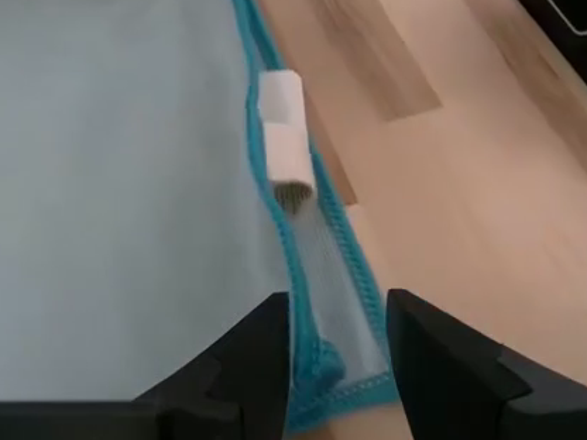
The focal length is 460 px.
nearer the camera? point x=222, y=381 or point x=92, y=254
=> point x=222, y=381
In the actual world, point x=100, y=107 is how far from point x=222, y=381?
=> about 13.0 cm
What's the z-distance of point x=298, y=289 from the camera?
=> about 13.0 cm
Can you tell how far point x=100, y=107 is from the camera?
=> about 16.1 cm
Which has the larger distance to the camera, point x=391, y=114 or point x=288, y=226?
=> point x=391, y=114
What's the depth to point x=203, y=41?
=> about 17.6 cm
Estimate how far point x=298, y=289 lies from point x=288, y=226 in the physical scene.
=> about 2.1 cm
